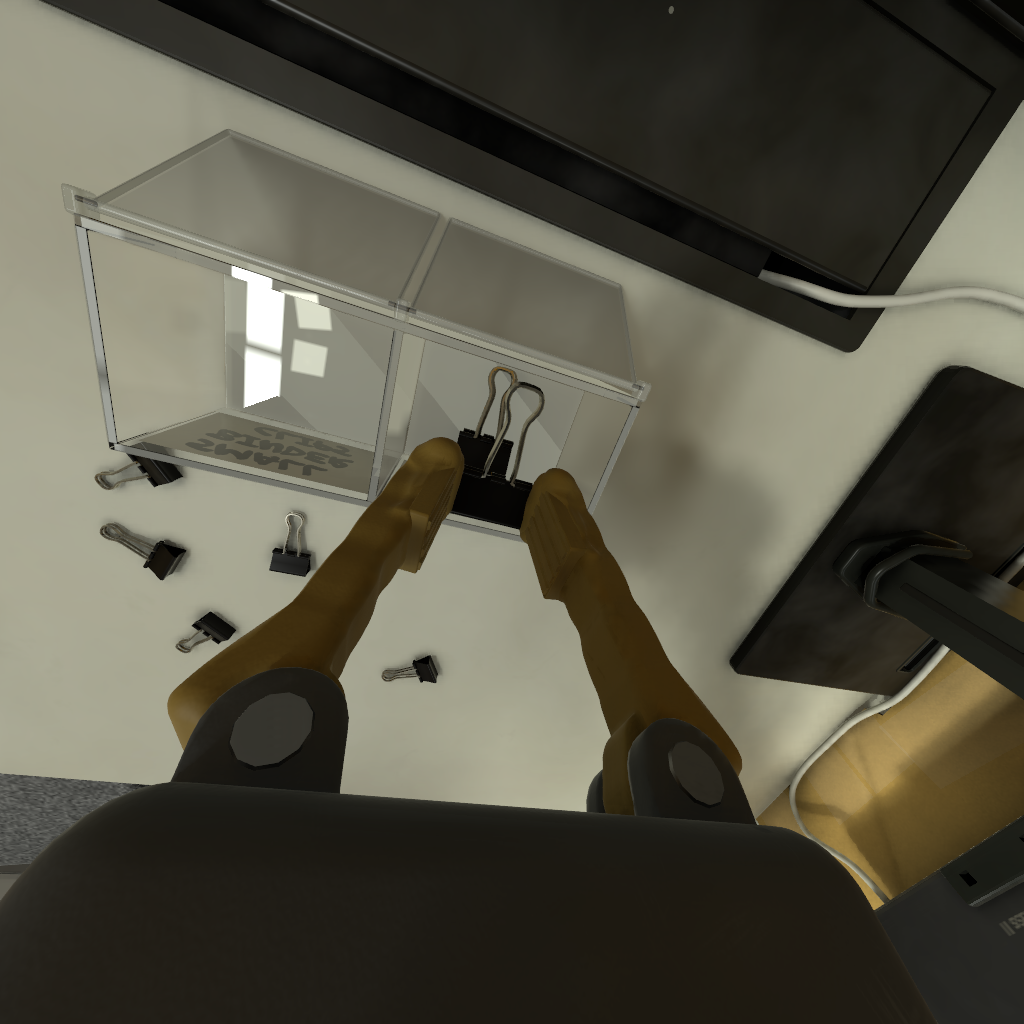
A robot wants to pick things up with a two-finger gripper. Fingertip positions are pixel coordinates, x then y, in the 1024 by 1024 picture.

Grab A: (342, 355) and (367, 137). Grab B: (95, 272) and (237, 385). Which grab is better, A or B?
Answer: A

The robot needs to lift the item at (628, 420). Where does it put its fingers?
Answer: [[366, 419], [432, 411]]

